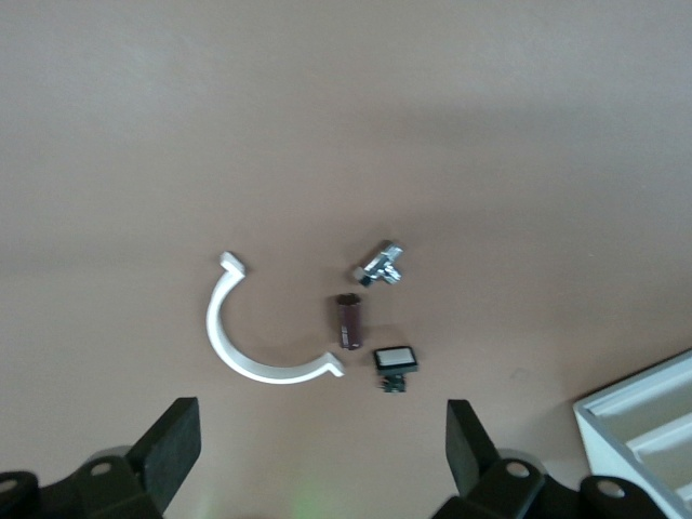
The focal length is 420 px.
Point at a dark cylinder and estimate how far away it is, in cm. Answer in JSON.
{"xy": [347, 302], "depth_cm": 47.9}
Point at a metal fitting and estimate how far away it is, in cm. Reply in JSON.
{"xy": [378, 265], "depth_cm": 46.7}
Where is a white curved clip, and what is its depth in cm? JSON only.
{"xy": [245, 367], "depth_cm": 49.6}
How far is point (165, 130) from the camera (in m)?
0.404
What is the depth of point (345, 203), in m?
0.454
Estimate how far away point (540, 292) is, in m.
0.530
